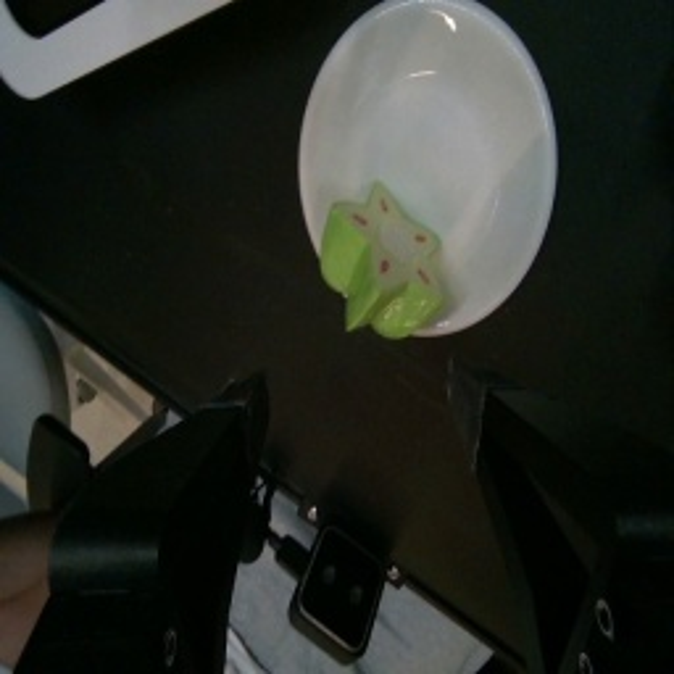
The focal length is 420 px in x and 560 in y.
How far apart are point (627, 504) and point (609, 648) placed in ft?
0.068

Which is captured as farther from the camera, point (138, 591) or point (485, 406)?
point (485, 406)

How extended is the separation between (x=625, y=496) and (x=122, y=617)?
0.287 feet

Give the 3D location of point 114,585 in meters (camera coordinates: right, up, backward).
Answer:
(-0.038, -0.032, -0.070)

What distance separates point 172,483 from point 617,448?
0.089 metres

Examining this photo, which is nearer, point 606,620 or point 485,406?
point 606,620

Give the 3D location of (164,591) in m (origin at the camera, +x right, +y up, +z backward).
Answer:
(-0.031, -0.034, -0.072)

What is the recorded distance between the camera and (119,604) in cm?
6.9

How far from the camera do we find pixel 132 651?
6.4 cm

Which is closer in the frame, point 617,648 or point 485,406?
point 617,648

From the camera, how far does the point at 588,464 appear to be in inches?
3.12

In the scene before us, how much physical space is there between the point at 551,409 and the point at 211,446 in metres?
0.082

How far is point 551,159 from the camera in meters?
0.152

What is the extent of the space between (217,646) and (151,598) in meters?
0.038

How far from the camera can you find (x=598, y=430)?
0.090 m

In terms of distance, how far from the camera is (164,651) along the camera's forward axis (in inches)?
2.84

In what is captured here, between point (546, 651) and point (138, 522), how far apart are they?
94 millimetres

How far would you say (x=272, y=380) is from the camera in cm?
24.2

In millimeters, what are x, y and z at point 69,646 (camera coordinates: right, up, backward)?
(-43, -37, -65)

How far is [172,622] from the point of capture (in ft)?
0.248

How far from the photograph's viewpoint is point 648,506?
71 mm
